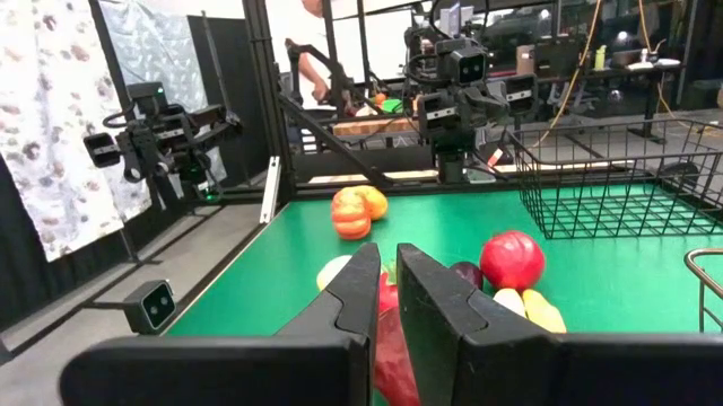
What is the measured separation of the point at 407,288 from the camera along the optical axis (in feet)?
0.294

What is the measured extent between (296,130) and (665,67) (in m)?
3.650

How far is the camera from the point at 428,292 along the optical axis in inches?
2.91

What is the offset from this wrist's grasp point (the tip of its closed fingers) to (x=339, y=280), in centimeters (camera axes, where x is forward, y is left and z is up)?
(-2.9, 1.5, 0.1)

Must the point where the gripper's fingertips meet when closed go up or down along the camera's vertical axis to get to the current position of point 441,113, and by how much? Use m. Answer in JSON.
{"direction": "up", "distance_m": 0.151}

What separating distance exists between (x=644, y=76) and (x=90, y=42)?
4.115 metres

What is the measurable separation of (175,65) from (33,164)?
1.093 m

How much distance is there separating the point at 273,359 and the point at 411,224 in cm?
60.7

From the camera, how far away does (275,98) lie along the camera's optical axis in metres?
0.792

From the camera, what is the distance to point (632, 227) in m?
0.526

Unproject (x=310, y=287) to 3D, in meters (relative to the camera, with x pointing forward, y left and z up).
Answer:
(0.486, 0.067, -0.114)

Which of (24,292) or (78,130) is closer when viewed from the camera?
(24,292)

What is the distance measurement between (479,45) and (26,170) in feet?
6.546

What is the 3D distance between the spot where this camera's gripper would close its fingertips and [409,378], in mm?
191

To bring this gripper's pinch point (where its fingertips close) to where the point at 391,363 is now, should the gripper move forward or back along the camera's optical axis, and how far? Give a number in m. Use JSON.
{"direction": "forward", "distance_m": 0.163}

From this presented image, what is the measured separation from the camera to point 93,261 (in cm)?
190.0

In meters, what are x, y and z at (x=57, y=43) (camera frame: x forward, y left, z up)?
(1.747, 1.463, 0.760)

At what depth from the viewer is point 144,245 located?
2.058 metres

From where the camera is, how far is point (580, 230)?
541 mm

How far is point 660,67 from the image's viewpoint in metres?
3.091

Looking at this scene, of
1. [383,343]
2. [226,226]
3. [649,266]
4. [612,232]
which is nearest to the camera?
[383,343]

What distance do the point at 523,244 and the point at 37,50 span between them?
223.2 centimetres

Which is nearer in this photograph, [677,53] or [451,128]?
[451,128]

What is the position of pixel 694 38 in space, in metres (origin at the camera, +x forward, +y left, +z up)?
(3.086, -2.830, 1.377)

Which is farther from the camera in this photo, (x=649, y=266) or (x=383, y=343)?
(x=649, y=266)

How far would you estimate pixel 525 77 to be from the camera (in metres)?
0.570

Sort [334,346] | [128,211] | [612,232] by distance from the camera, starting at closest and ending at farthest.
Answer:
[334,346], [612,232], [128,211]
